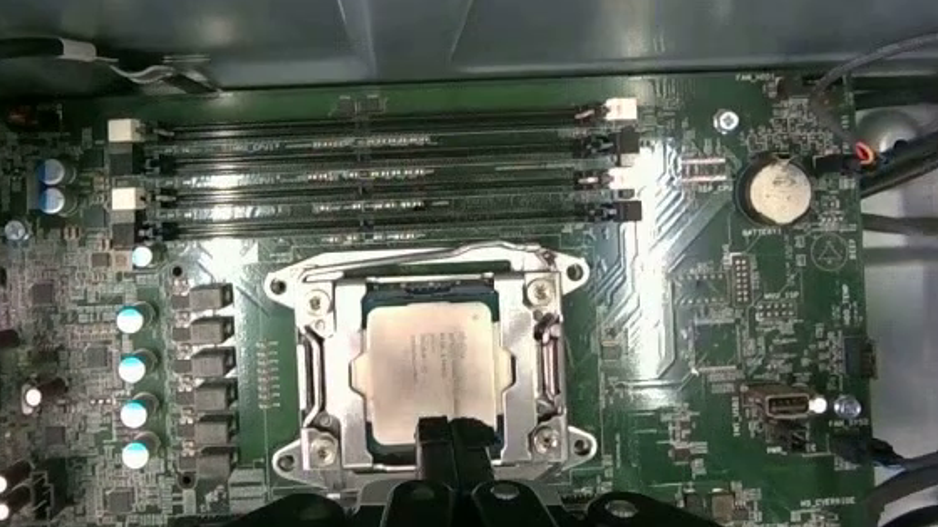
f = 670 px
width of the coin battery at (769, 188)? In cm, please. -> 2.3 cm
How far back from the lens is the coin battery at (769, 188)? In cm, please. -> 20.9 cm
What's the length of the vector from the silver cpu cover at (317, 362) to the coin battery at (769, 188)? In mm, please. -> 152 mm
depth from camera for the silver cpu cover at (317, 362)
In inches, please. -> 8.1 in
